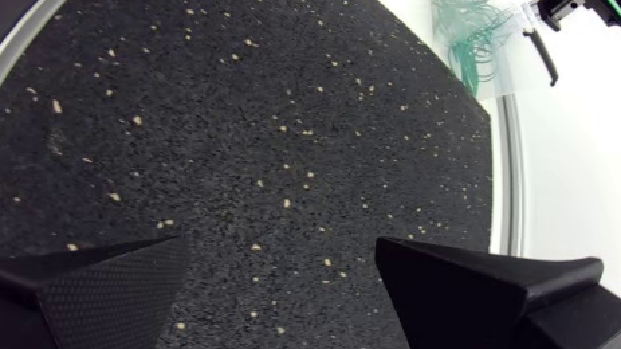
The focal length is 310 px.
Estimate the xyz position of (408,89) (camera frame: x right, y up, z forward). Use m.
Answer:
(0.122, 0.104, 0.353)

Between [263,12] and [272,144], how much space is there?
0.13 m

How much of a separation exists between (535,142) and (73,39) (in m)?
0.75

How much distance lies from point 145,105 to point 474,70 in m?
0.50

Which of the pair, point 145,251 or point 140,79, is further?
point 140,79

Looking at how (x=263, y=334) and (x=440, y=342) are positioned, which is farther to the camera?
(x=263, y=334)

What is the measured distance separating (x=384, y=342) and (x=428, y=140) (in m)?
0.24

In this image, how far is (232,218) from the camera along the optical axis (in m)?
0.20

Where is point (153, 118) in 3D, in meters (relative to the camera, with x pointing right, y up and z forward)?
(-0.106, 0.037, 0.185)

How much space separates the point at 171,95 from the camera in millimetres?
194

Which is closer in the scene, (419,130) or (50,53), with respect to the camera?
(50,53)

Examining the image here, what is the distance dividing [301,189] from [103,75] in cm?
17.2

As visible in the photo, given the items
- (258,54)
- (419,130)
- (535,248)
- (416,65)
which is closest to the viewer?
(258,54)

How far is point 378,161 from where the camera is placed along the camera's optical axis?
0.29 m

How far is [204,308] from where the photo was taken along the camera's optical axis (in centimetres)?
18.0

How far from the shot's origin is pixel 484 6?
1.165 feet

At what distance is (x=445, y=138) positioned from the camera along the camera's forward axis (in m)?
0.38

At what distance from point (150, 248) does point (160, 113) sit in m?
0.14

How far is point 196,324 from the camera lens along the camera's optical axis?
6.88 inches

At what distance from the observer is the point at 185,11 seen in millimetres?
210

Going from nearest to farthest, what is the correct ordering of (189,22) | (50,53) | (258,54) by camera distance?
(50,53) → (189,22) → (258,54)

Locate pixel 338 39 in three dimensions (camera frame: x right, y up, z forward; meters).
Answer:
(0.032, 0.142, 0.301)

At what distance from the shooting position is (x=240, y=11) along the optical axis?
23.9 centimetres
